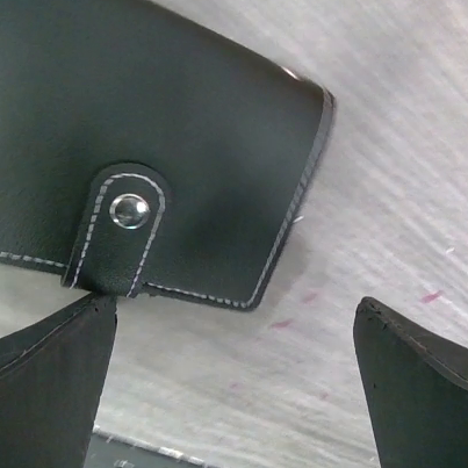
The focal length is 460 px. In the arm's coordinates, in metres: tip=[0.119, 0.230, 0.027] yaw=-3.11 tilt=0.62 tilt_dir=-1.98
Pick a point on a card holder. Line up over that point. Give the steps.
Card holder: at (103, 144)
Going straight down, the gripper lands at: (225, 296)
Offset right in the image ≈ -0.036 m
Offset up in the image ≈ 0.052 m
Image right, in the arm's axes = (cos(yaw), sin(yaw)) = (cos(-3.11), sin(-3.11)) = (-1.000, -0.032)
Image up, in the arm's axes = (-sin(yaw), cos(yaw)) = (0.032, -1.000)
Move = offset right × image right + offset up × image up = -0.036 × (-1.000, -0.032) + 0.052 × (0.032, -1.000) = (0.038, -0.051) m
Goal = tip + move = (0.119, 0.230) + (0.038, -0.051) = (0.157, 0.179) m
Distance to move = √(0.038² + (-0.051)²) = 0.064 m
Already lined up (within 0.02 m)? 0.064 ≥ 0.02, so no
